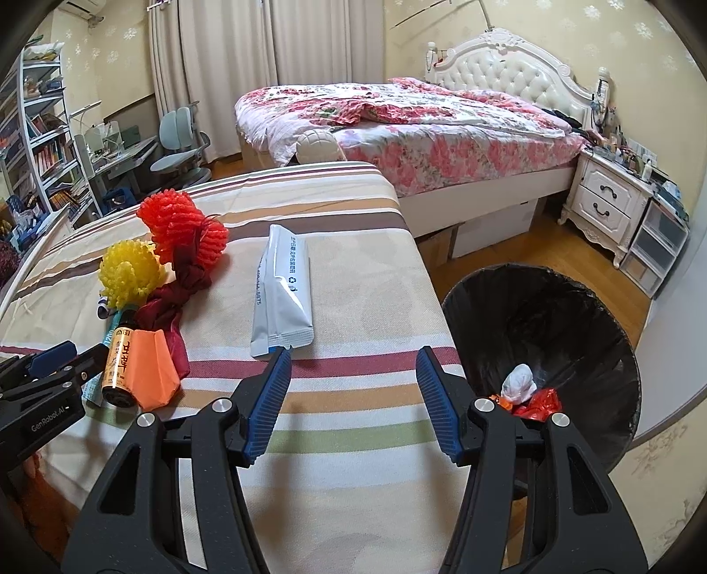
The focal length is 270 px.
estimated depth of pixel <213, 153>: 228.9 centimeters
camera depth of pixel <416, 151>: 65.7 centimeters
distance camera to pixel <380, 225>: 24.0 centimeters
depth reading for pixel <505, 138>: 77.0 centimeters
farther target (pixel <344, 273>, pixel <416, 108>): pixel <416, 108>
